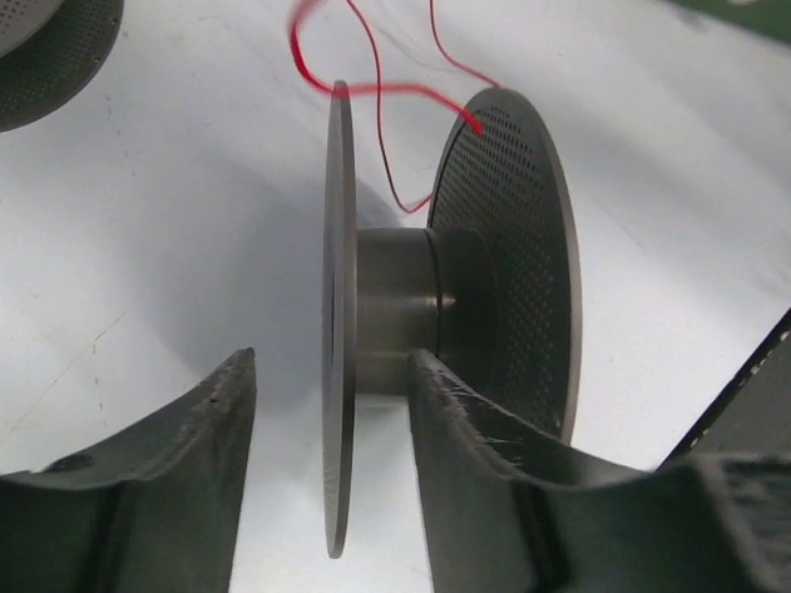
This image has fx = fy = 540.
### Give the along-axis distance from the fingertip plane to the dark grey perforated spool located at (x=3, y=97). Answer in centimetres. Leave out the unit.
24.2

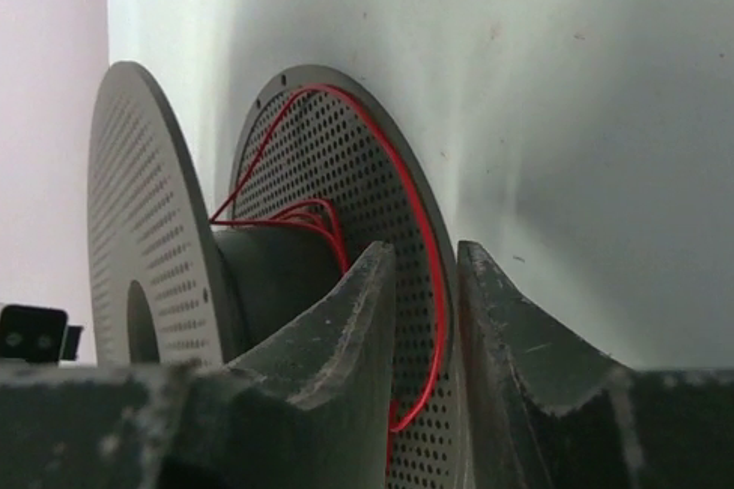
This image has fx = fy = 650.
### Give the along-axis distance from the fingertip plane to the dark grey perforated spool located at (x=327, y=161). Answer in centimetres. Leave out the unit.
6.9

